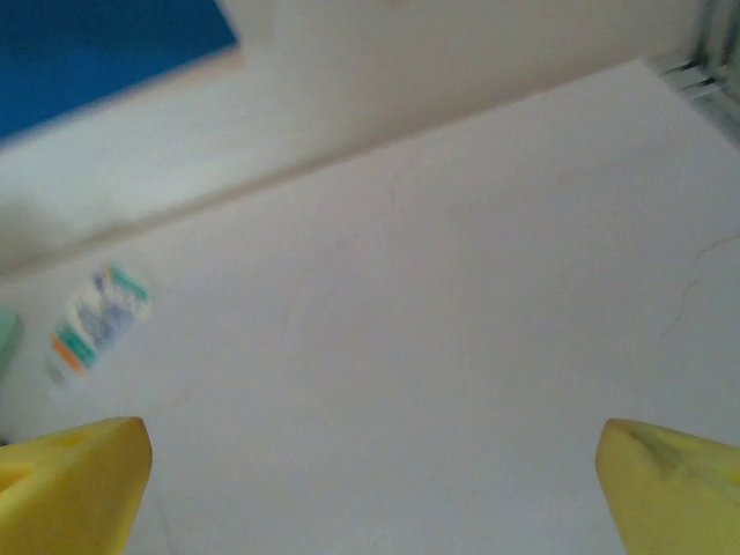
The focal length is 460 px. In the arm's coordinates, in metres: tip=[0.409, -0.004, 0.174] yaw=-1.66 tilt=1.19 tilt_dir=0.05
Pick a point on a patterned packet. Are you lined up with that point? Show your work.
Patterned packet: at (95, 324)
Spot straight below the gripper: below the picture
Gap right in the picture ≈ -0.320 m
Gap up in the picture ≈ 0.195 m
Picture right, in the arm's axes = (cos(yaw), sin(yaw)) = (cos(-1.66), sin(-1.66)) = (-0.089, -0.996)
Picture up, in the arm's axes = (-sin(yaw), cos(yaw)) = (0.996, -0.089)
Move = gap right · picture right + gap up · picture up = -0.320 · (-0.089, -0.996) + 0.195 · (0.996, -0.089) = (0.223, 0.301) m
Target = tip + move = (0.409, -0.004) + (0.223, 0.301) = (0.632, 0.297) m
Distance to move = √(0.223² + 0.301²) = 0.375 m
Lined up (within 0.02 m)? 0.375 ≥ 0.02, so no
